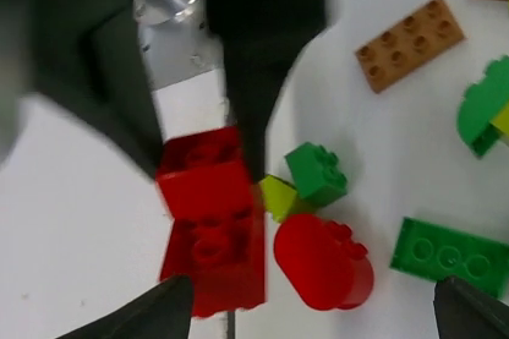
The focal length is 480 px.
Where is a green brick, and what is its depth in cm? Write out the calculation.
Position in the image: (321, 184)
Endpoints: (304, 143), (330, 203)
Size in pixels = √((330 − 304)² + (203 − 143)²) = 65 px
Real size ≈ 4.1 cm
Depth = focal length × real size / size in pixels = 480 × 4.1 / 65 = 30.3 cm
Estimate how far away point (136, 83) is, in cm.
15.5
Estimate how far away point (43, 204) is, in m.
0.456
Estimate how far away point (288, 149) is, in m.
0.339
